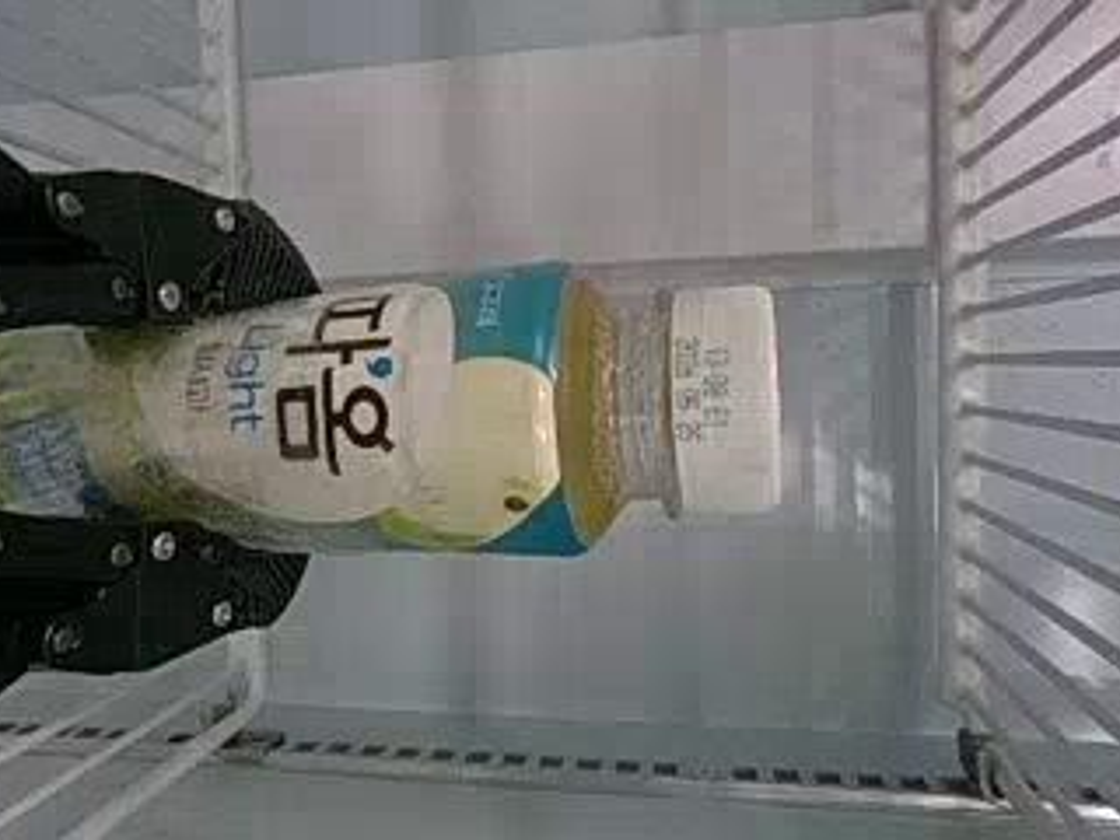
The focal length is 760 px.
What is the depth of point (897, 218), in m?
0.272
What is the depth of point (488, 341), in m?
0.124
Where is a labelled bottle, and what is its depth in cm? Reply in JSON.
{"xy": [456, 414], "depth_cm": 12.4}
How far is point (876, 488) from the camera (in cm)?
29.4
